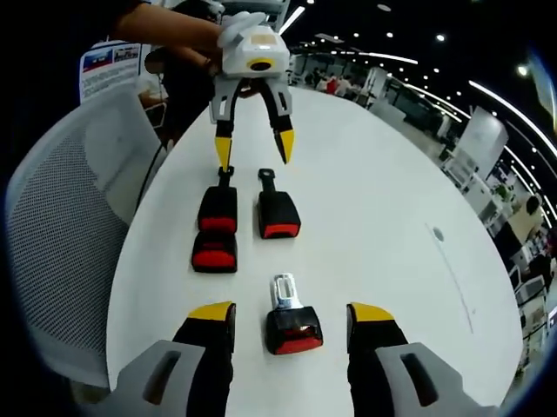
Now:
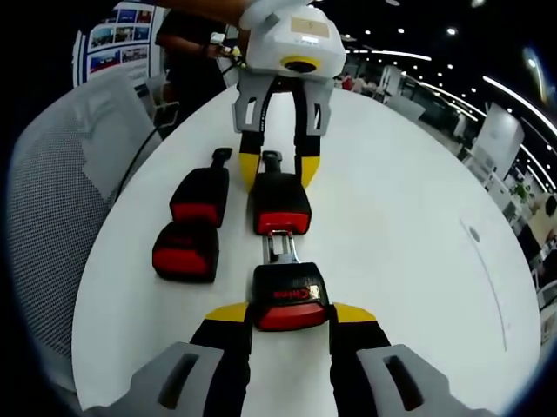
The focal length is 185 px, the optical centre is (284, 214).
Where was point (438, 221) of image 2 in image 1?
[404, 224]
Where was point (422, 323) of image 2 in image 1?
[386, 301]
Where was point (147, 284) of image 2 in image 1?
[182, 279]
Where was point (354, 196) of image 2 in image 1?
[333, 206]
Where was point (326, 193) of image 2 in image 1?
[311, 204]
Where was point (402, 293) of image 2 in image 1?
[369, 278]
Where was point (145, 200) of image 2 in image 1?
[166, 211]
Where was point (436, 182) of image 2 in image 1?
[408, 188]
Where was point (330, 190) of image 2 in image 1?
[314, 202]
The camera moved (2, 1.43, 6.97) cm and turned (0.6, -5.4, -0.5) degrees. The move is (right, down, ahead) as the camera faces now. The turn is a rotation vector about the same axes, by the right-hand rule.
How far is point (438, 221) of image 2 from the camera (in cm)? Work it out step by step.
In image 1: (404, 224)
Lens distortion: too large to triangulate
Depth by eye ≈ 23.3 cm
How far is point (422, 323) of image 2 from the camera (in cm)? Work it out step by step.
In image 1: (386, 301)
Lens distortion: too large to triangulate
Depth by eye ≈ 12.4 cm
